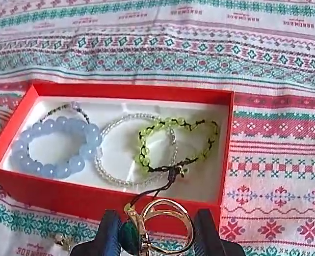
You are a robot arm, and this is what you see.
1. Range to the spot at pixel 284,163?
~22.8 centimetres.
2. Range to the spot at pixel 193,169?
~20.1 centimetres.
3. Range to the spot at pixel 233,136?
~25.7 centimetres.
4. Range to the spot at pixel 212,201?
~17.4 centimetres.
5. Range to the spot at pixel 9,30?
~43.4 centimetres.
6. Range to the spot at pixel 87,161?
~22.1 centimetres.
